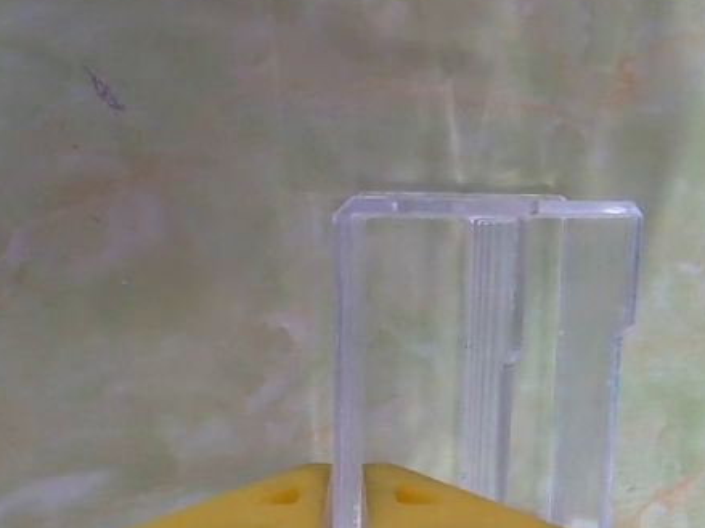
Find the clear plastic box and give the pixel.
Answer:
[485,355]

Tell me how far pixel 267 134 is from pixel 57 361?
0.067 metres

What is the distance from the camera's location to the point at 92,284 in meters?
0.134

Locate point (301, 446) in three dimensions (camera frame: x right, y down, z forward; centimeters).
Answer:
(-1.2, 4.4, 15.3)

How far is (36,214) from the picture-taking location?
0.129 meters

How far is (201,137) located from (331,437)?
0.078 metres

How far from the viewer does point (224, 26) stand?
13.7 centimetres

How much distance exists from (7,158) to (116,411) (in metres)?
0.058

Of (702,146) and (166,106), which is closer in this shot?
(166,106)

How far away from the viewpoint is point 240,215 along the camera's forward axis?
142 mm

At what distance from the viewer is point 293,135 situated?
0.474 ft

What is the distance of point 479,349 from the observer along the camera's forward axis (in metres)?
0.165

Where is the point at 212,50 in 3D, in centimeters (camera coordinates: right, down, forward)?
(-3.1, -4.7, 13.7)

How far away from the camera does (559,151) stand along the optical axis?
16.7 cm

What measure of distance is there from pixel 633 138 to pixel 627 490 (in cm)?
10.1

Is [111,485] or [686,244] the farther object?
[686,244]

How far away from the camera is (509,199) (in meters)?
0.164

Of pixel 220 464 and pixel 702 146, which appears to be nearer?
pixel 220 464
